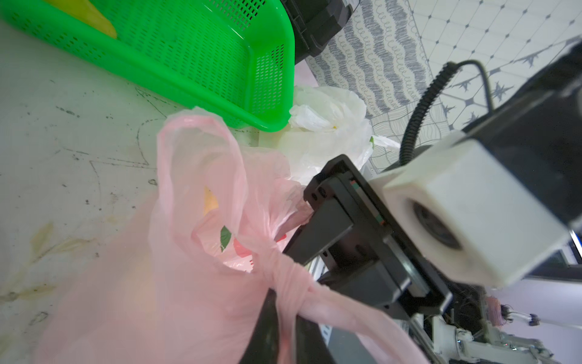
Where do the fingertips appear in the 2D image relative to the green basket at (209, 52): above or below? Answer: below
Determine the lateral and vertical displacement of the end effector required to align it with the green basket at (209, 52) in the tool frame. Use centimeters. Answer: 14.0 to the left and 10.9 up
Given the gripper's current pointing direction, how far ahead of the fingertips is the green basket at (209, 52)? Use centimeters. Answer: 36.5
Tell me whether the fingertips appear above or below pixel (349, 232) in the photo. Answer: below
